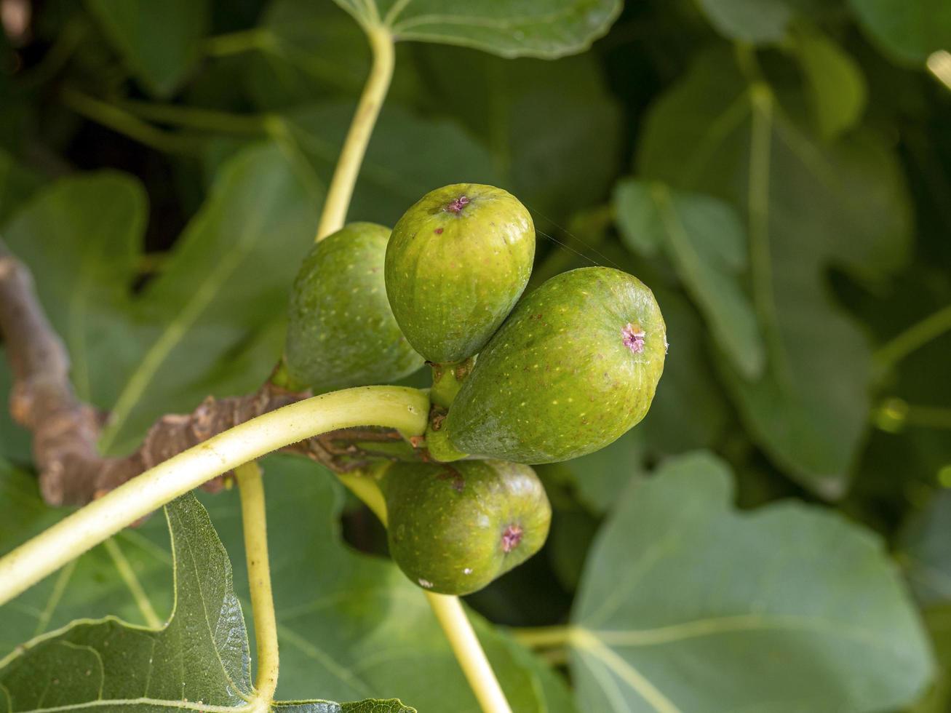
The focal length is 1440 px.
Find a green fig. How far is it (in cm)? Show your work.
Pixel: (563, 372)
Edge pixels: (442, 459), (653, 297)
Size in the image = √((653 − 442)² + (459 − 297)²) = 266 px
Physical size ≈ 4.7 cm
Depth = focal length × physical size / size in the image = 1440 × 4.7 / 266 = 25.4 cm
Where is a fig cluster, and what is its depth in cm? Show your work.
Pixel: (477, 369)
Edge pixels: (412, 206), (540, 546)
Size in the image = √((540 − 412)² + (546 − 206)²) = 363 px
Physical size ≈ 6.6 cm
Depth = focal length × physical size / size in the image = 1440 × 6.6 / 363 = 26.2 cm
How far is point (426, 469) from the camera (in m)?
0.292
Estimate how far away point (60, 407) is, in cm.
39.9
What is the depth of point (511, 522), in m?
0.291
